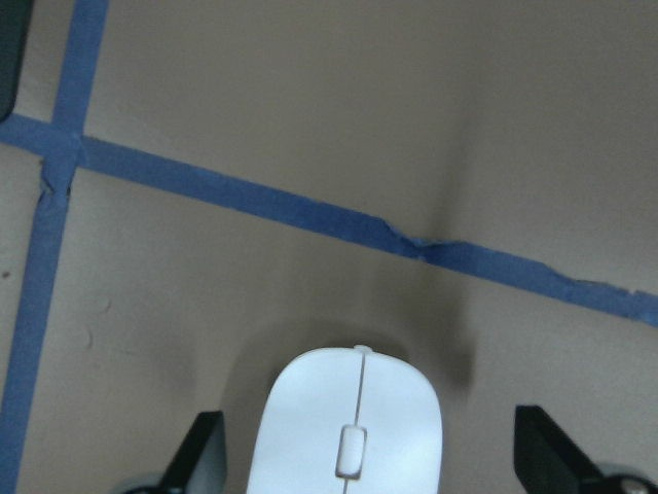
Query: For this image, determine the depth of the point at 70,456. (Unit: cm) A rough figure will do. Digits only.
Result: 17
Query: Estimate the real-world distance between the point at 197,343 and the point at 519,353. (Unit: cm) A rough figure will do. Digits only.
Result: 11
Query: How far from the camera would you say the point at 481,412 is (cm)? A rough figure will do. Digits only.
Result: 16
